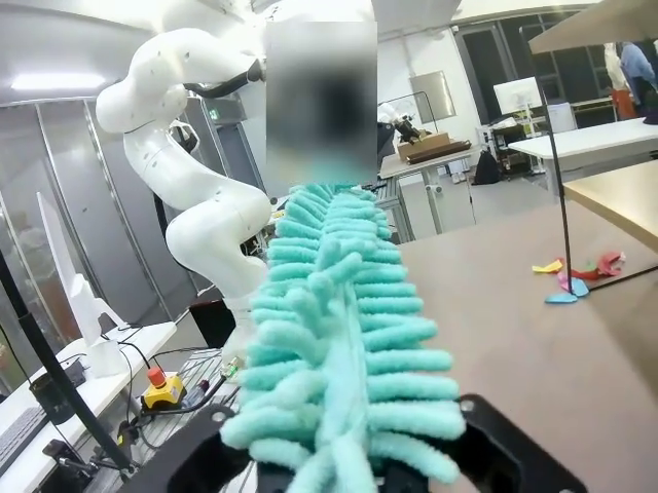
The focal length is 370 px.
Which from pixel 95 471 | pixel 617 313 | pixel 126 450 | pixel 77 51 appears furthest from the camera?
pixel 77 51

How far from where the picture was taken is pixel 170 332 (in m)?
1.01

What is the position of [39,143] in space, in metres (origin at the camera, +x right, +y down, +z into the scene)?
(-2.569, -1.039, 2.602)

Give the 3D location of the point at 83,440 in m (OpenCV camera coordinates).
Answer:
(-0.511, 0.391, 0.620)

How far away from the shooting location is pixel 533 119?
16.378ft

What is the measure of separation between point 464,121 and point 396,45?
5.573 feet

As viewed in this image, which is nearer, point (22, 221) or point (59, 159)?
point (22, 221)

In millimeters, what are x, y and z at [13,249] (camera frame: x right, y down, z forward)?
(-2417, -67, 2226)

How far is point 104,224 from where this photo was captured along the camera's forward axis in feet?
10.67

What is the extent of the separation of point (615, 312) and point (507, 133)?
5856mm

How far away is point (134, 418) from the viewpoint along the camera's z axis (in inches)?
27.89

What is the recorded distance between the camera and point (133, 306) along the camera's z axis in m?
3.41

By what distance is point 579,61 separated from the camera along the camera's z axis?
4560mm

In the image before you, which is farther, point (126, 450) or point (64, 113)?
point (64, 113)

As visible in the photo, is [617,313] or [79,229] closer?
[617,313]

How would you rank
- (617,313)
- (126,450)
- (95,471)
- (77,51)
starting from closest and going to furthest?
(617,313) < (95,471) < (126,450) < (77,51)

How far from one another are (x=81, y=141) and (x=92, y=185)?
47.2 centimetres

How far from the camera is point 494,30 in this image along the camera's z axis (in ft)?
17.29

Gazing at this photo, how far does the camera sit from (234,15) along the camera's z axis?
2850mm

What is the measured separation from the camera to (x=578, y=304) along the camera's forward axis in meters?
0.43

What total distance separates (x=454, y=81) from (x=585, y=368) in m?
6.36

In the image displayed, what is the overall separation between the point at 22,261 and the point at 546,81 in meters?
7.13

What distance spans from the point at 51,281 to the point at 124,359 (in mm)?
2428
